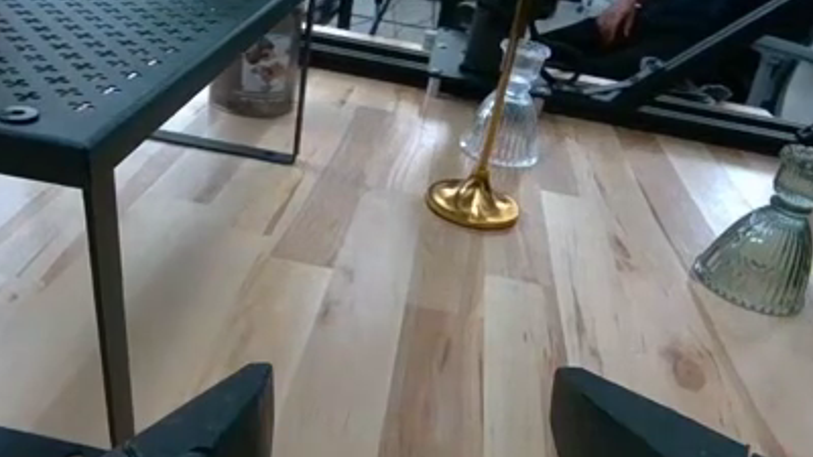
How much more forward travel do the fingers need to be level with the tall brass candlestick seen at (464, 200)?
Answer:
36.4 centimetres
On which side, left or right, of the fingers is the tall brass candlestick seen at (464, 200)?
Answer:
Right
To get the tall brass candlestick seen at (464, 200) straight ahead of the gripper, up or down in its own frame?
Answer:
Down
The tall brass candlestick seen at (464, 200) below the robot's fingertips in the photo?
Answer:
No
